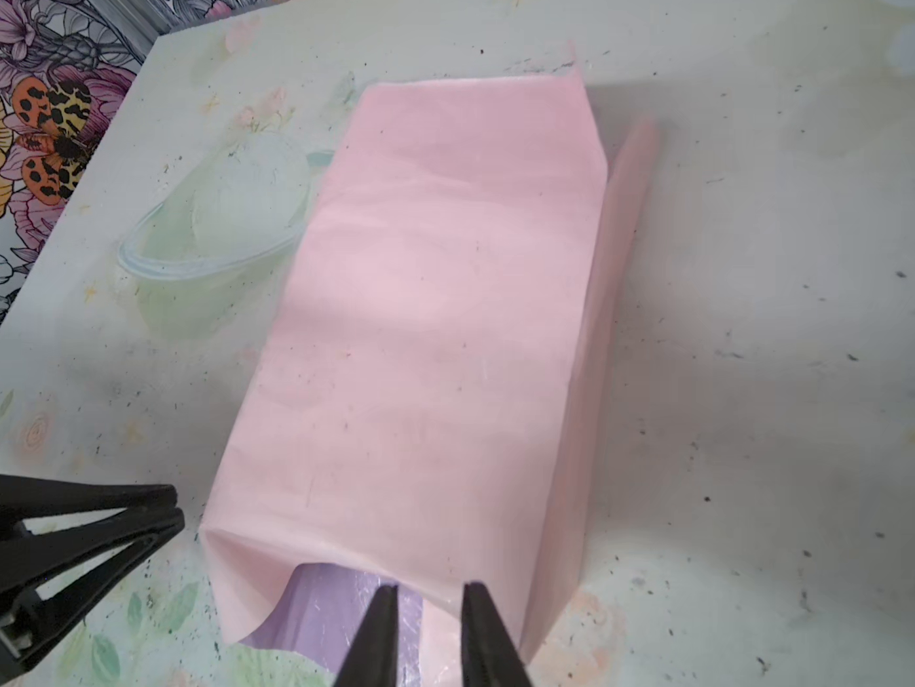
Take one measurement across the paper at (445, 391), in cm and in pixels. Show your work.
True span: about 18.9 cm
Endpoints: (379, 574), (560, 77)
Apparent span = sqrt((560 - 379)^2 + (574 - 77)^2) = 529 px
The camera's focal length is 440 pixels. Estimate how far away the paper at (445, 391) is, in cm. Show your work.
Depth = focal length * true span / apparent span = 440 * 18.9 / 529 = 15.7 cm
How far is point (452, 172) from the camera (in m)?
0.185
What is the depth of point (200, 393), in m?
0.326
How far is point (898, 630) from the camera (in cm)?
14.7
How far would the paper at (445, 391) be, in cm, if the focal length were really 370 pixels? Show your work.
Depth = focal length * true span / apparent span = 370 * 18.9 / 529 = 13.2 cm
